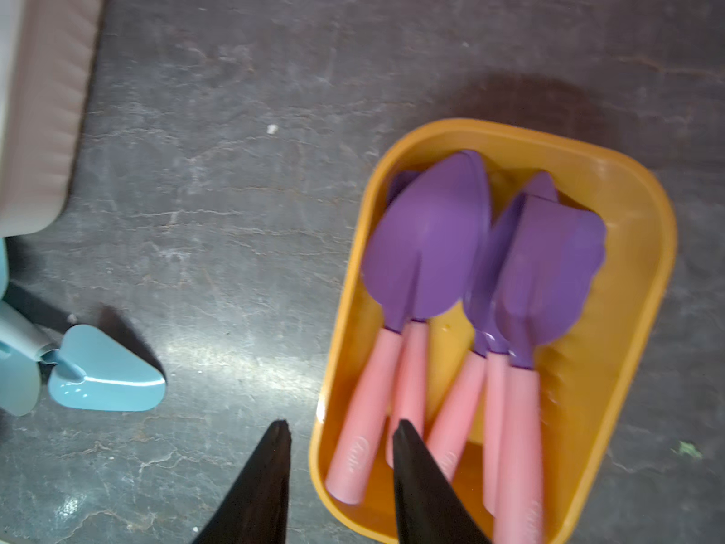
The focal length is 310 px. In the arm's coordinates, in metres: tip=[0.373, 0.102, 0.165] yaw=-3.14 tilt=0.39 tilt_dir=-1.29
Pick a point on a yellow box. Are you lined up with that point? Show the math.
Yellow box: pixel (586, 365)
Spot straight below the gripper: (360, 316)
Offset right in the picture ≈ 0.145 m
Offset up in the picture ≈ -0.015 m
Picture right, in the arm's axes = (cos(yaw), sin(yaw)) = (cos(-3.14), sin(-3.14)) = (-1.000, -0.002)
Picture up, in the arm's axes = (-sin(yaw), cos(yaw)) = (0.002, -1.000)
Move = offset right * picture right + offset up * picture up = 0.145 * (-1.000, -0.002) + (-0.015) * (0.002, -1.000) = (-0.145, 0.015) m
New position = tip + move = (0.373, 0.102) + (-0.145, 0.015) = (0.228, 0.117) m
Distance to move = sqrt((-0.145)^2 + 0.015^2) = 0.146 m
Lined up (within 0.02 m)? 0.146 >= 0.02, so no
